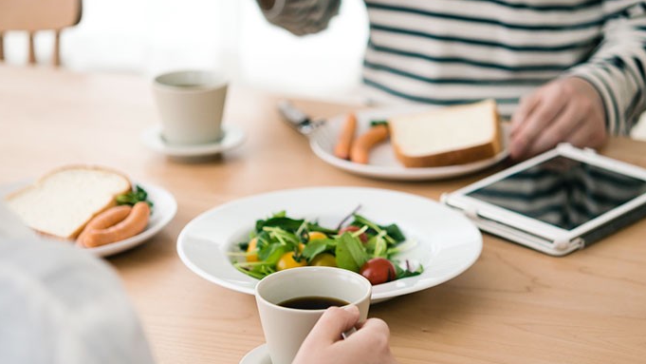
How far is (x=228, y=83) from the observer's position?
47.6 inches

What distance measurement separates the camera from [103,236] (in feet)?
3.03

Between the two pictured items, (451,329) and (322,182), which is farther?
(322,182)

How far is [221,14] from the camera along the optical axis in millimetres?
3030

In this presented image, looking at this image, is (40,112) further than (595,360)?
Yes

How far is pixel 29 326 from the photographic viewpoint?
33 cm

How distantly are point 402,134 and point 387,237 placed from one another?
12.7 inches

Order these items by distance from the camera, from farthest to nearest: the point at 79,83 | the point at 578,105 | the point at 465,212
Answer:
1. the point at 79,83
2. the point at 578,105
3. the point at 465,212

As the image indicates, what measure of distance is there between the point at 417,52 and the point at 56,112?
0.65 meters

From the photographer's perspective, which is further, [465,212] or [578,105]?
[578,105]

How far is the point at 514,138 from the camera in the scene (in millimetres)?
1180

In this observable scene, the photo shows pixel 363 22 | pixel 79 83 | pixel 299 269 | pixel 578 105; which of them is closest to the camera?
pixel 299 269

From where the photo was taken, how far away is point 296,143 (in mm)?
1262

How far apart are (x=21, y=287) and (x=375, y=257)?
0.56 metres

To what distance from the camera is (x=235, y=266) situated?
88cm

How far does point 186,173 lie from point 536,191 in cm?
44

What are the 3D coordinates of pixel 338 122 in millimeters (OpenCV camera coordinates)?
(22, -86, 1291)

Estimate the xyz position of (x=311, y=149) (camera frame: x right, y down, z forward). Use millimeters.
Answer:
(-16, -44, 1237)

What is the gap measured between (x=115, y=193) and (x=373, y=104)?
77cm

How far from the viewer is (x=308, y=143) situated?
1.26 meters

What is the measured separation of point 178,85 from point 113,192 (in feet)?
0.92

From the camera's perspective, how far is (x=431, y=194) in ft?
3.59

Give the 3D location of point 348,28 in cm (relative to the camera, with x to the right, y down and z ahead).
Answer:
(9, -52, 302)
